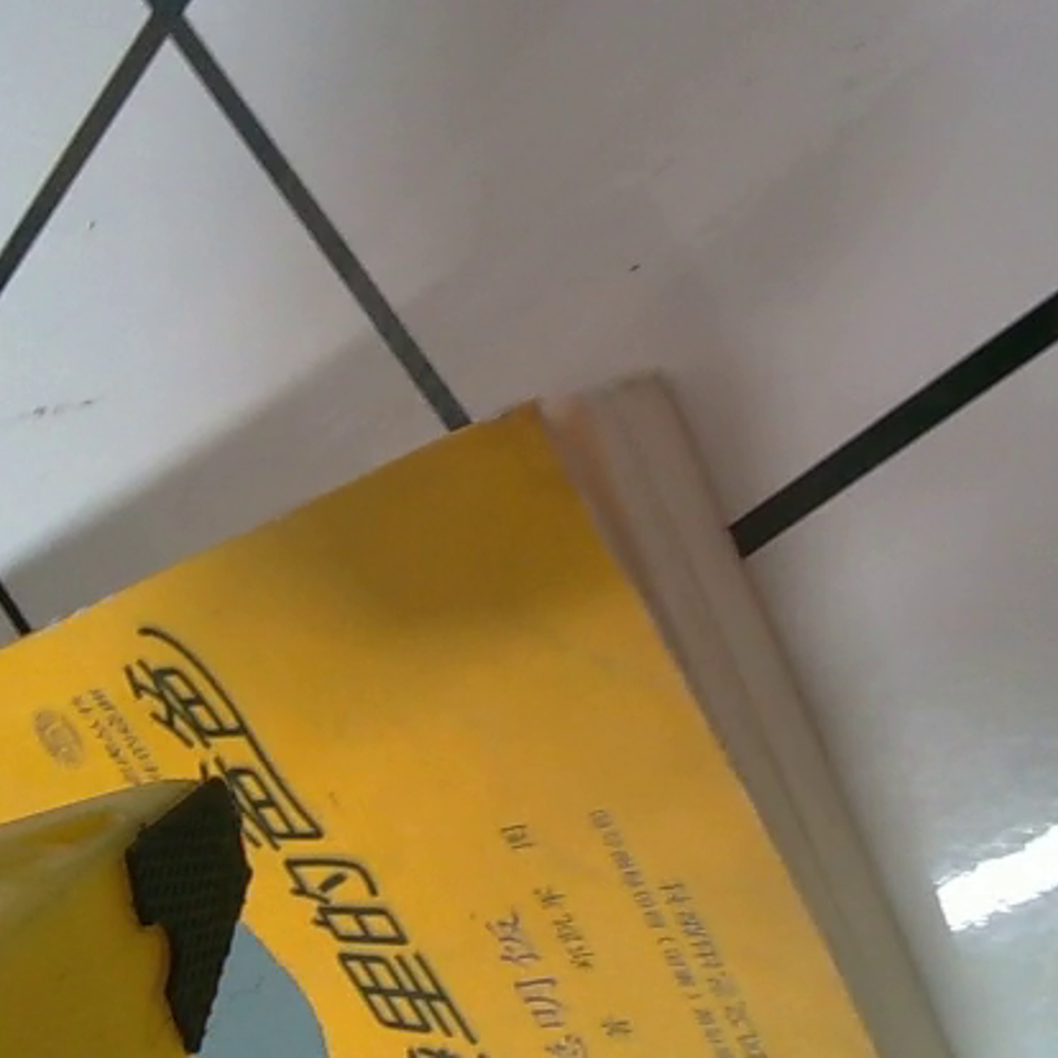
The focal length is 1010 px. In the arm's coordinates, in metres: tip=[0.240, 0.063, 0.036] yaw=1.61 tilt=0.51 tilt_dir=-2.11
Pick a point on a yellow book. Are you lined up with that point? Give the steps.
Yellow book: pixel (491, 701)
Going straight down, the gripper lands at: (728, 776)
Offset right in the image ≈ -0.026 m
Offset up in the image ≈ 0.004 m
Image right, in the arm's axes = (cos(yaw), sin(yaw)) = (cos(1.61), sin(1.61)) = (-0.039, 0.999)
Image up, in the arm's axes = (-sin(yaw), cos(yaw)) = (-0.999, -0.039)
Move = offset right × image right + offset up × image up = -0.026 × (-0.039, 0.999) + 0.004 × (-0.999, -0.039) = (-0.003, -0.026) m
Goal = tip + move = (0.240, 0.063) + (-0.003, -0.026) = (0.237, 0.037) m
Length of the move = √((-0.003)² + (-0.026)²) = 0.026 m
Lined up (within 0.02 m)? 0.026 ≥ 0.02, so no
